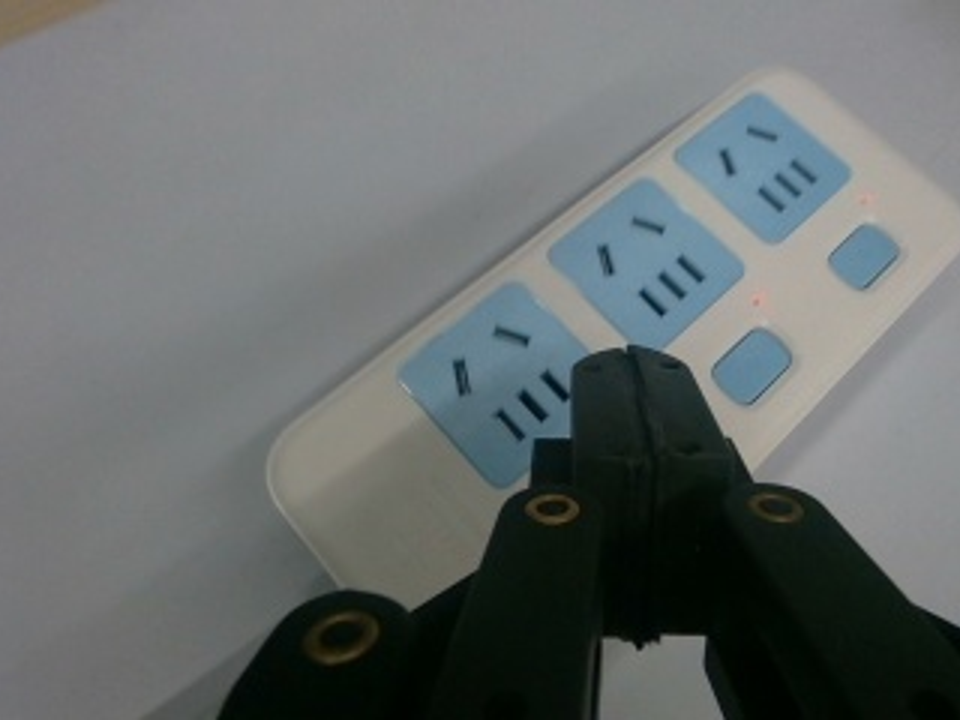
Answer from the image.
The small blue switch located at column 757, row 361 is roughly 1 cm across.
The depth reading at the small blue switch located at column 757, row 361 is 14 cm.
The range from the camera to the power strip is 15 cm.
